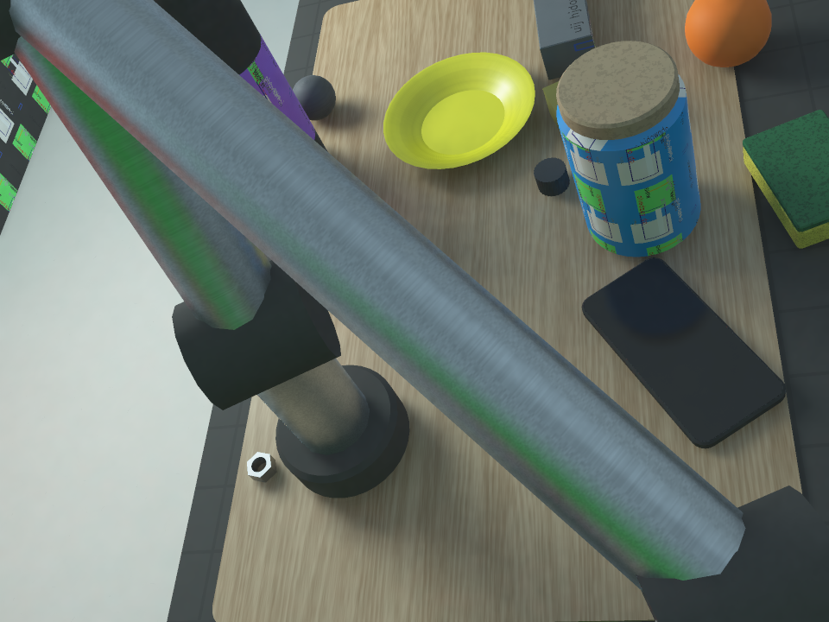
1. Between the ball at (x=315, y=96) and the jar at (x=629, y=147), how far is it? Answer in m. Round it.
Approx. 0.38 meters.
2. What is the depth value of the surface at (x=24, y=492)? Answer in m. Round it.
Approx. 1.74 meters.
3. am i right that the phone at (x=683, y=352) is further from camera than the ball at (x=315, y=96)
No.
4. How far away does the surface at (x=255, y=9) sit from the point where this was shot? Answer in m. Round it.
Approx. 2.36 meters.
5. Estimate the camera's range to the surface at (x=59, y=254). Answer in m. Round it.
Approx. 2.09 meters.
